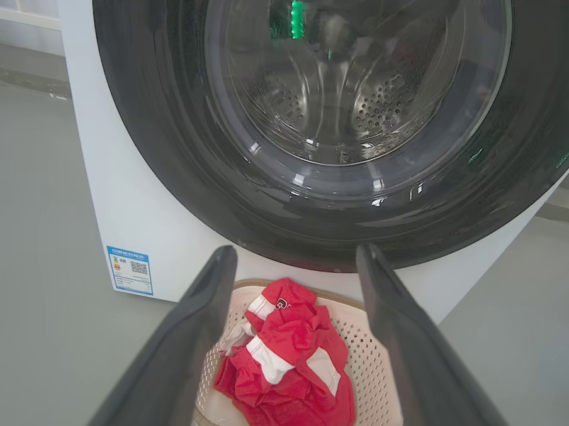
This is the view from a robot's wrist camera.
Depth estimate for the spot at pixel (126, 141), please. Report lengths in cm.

about 40.9 centimeters

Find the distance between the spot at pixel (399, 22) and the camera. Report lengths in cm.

about 31.1 centimeters

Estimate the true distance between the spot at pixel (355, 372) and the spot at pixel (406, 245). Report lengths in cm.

about 27.9 centimeters

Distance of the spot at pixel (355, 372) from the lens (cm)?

about 52.6 centimeters

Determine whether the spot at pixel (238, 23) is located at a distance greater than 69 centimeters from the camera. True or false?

false

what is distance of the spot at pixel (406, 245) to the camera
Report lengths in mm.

about 391 millimeters

